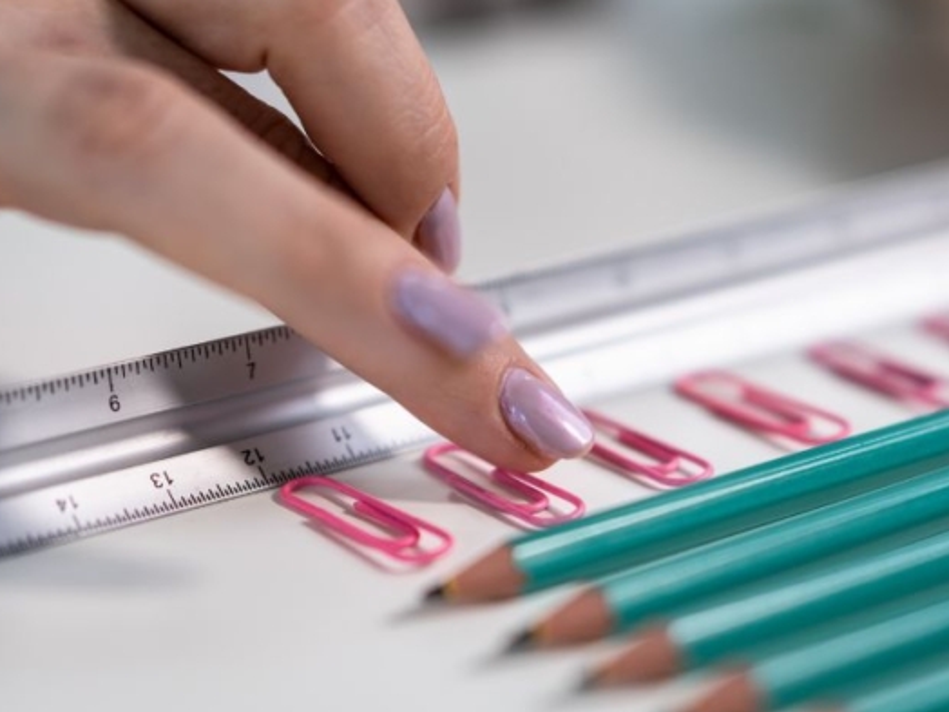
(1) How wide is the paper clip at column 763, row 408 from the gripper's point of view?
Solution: I'd say 0.006 m.
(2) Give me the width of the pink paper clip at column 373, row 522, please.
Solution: Around 0.006 m, I'd say.
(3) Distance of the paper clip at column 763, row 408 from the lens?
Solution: That's 0.381 m.
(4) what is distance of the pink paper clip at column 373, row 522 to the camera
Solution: Its depth is about 0.346 m.
